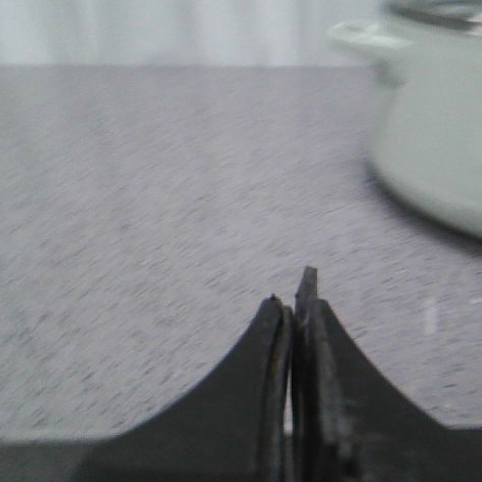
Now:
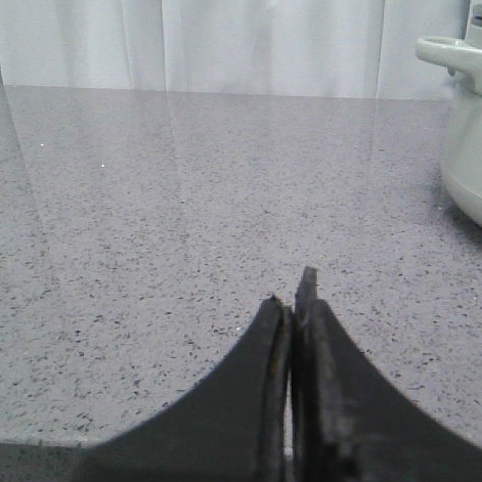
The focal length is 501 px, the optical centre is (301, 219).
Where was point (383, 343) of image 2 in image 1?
hidden
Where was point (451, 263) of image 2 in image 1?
[380, 238]
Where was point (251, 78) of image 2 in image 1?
[181, 49]
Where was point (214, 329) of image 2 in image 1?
[159, 320]
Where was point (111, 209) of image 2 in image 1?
[45, 201]
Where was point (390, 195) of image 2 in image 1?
[324, 173]
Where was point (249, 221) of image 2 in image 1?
[188, 207]
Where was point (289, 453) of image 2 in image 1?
hidden
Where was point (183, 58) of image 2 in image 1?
[108, 30]
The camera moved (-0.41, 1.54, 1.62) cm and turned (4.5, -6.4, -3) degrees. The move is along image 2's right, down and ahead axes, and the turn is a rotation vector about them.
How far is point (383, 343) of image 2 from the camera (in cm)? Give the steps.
Match in image 1: hidden, so can't triangulate
Depth ≈ 24.0 cm
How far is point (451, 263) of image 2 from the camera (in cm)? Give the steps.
Match in image 1: (380, 238)
Lens distortion: small
Without the rotation = (380, 238) rotated by (-4.5, 6.4, 3) degrees = (437, 284)
Parallax in y = 284 − 263 = 21 px
Pixels from centre = 284 − 219 = 65 px
Depth = (focal length × move down − pixels from centre × move ahead) / parallax = (501 × 1.54 − 65 × 1.62) / 21 = (771.54 − 105.3) / 21 = 666.24 / 21 = 31.7 cm
